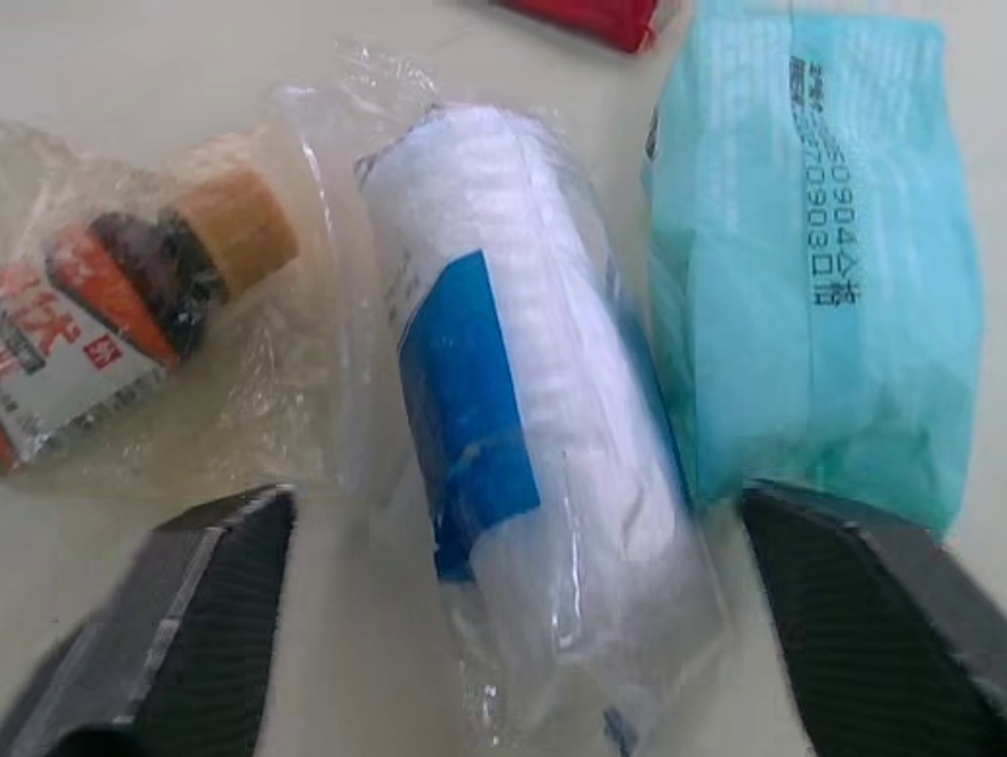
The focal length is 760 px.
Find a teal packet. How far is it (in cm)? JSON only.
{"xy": [823, 253], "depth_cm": 11.1}
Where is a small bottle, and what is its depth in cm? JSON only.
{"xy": [82, 343], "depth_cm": 11.8}
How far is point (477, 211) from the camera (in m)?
0.112
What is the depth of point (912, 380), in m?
0.102
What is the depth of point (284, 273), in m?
0.137
